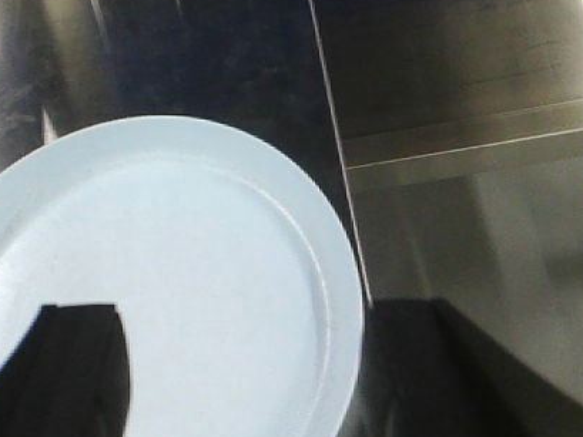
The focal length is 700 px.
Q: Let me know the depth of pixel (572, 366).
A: 105.3 centimeters
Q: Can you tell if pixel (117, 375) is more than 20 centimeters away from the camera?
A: no
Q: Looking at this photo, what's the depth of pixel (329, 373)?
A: 26.2 centimeters
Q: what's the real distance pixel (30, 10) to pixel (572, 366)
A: 91.0 centimeters
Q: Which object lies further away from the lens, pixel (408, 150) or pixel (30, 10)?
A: pixel (408, 150)
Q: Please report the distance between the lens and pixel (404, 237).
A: 119.9 centimeters
